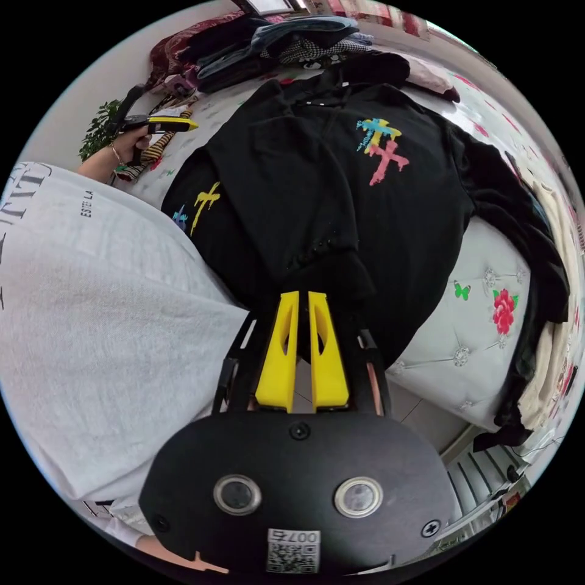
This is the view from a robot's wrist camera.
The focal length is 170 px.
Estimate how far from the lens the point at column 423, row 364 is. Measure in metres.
Approximately 0.201 metres.

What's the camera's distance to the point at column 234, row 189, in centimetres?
27.3 centimetres or so.

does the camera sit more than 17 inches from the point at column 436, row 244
no

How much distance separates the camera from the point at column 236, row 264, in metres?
Roughly 0.278 metres.

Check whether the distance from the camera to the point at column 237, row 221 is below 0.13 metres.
no

